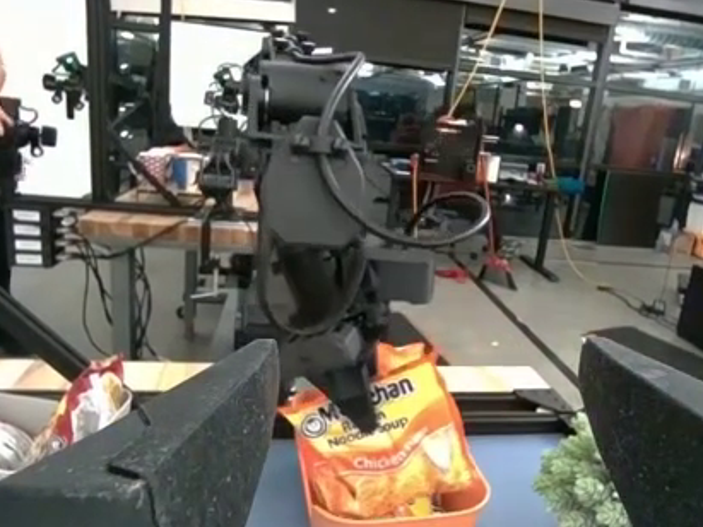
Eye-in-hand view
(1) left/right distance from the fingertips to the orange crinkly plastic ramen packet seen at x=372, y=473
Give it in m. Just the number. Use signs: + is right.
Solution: -0.025
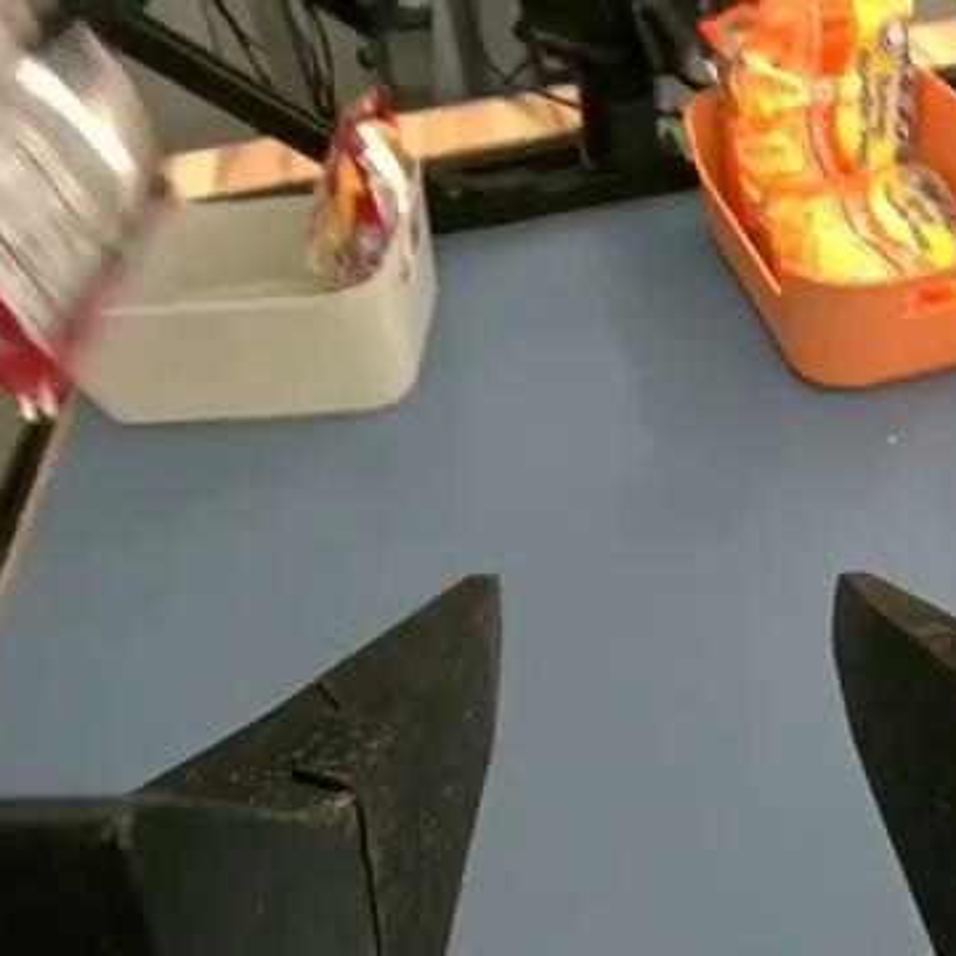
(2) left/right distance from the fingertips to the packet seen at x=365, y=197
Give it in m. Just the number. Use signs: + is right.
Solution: -0.126
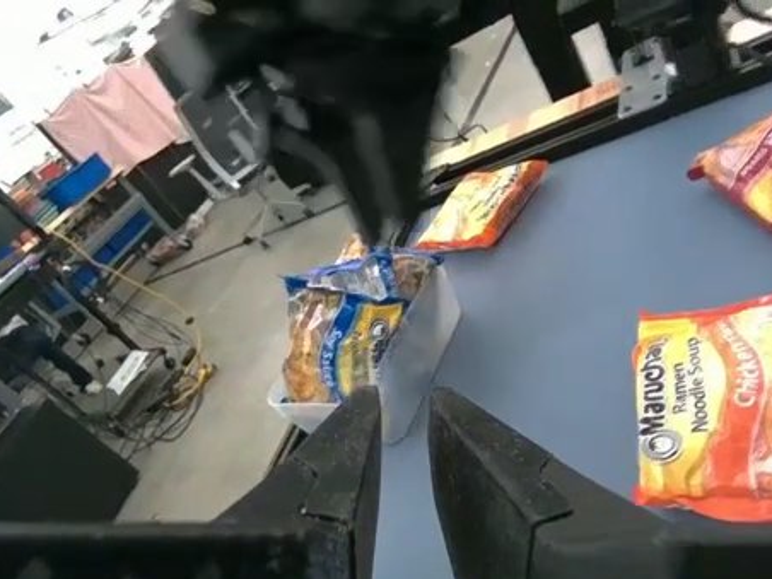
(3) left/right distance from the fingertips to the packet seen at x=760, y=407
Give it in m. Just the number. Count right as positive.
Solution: 0.195
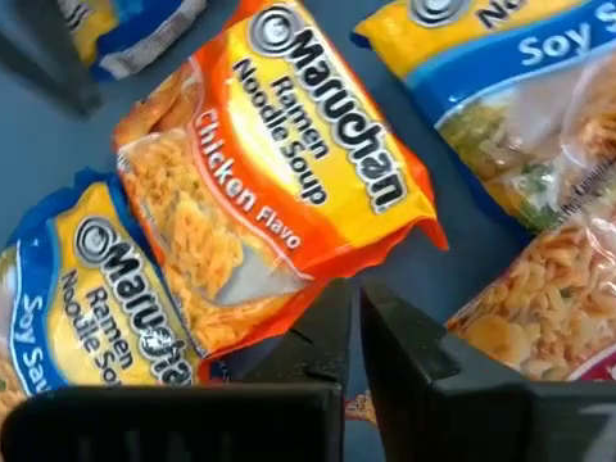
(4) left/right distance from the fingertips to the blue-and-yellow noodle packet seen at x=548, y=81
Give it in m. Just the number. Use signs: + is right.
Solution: 0.062
